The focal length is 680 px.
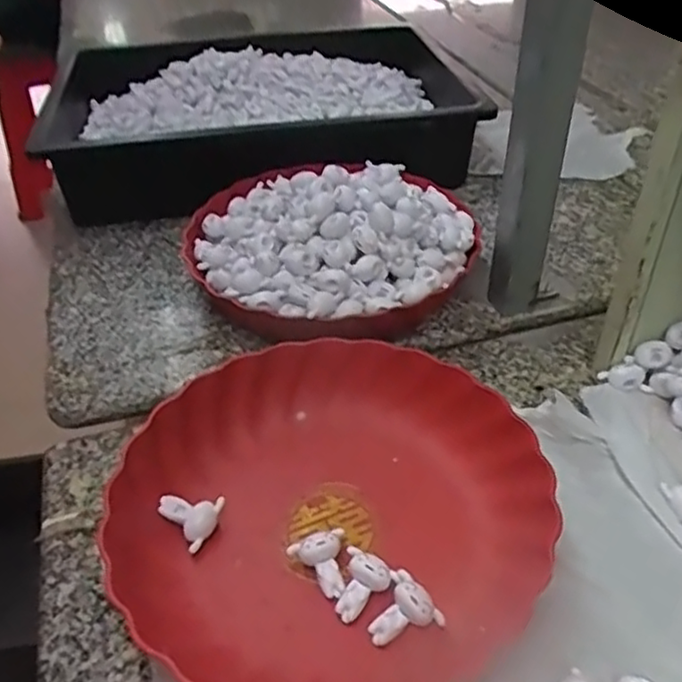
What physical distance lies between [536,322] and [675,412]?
148mm

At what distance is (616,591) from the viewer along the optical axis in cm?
37.3

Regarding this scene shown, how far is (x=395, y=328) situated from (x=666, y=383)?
0.641 ft

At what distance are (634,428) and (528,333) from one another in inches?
5.31

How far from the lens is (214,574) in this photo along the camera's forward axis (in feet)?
1.286

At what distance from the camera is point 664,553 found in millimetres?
393

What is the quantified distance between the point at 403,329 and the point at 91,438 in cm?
24.5

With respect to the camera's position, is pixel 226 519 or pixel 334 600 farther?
pixel 226 519

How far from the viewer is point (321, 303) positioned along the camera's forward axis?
1.632 ft

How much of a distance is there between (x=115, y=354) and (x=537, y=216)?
343mm

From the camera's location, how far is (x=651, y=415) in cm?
45.4

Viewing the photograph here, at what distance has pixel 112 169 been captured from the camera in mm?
639

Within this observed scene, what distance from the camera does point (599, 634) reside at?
353mm

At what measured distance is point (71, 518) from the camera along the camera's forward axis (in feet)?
1.406

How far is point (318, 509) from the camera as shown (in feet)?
1.388

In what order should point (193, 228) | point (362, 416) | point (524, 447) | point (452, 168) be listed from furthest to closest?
1. point (452, 168)
2. point (193, 228)
3. point (362, 416)
4. point (524, 447)

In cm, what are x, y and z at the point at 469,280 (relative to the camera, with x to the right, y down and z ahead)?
(11.0, -5.2, 58.4)

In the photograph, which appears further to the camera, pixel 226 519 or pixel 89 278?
pixel 89 278

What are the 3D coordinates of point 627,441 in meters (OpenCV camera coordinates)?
(0.185, 0.065, 0.438)

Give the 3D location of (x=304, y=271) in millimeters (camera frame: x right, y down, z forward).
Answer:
(-27, -52, 510)

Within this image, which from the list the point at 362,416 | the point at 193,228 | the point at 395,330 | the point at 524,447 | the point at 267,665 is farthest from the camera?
the point at 193,228

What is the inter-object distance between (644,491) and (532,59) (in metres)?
0.284

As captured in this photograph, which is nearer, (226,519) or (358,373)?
(226,519)
